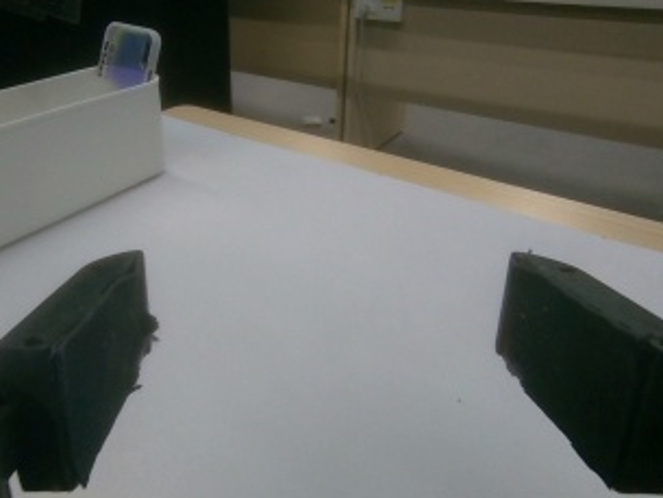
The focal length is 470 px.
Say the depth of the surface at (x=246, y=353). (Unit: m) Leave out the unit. 0.279
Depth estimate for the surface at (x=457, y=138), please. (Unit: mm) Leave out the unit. 2471
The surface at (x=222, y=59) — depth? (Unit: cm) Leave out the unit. 148.9
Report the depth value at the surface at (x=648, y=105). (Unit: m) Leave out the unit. 1.485
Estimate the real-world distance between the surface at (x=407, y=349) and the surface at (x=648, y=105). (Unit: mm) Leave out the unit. 1563
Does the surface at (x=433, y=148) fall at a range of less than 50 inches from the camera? No.
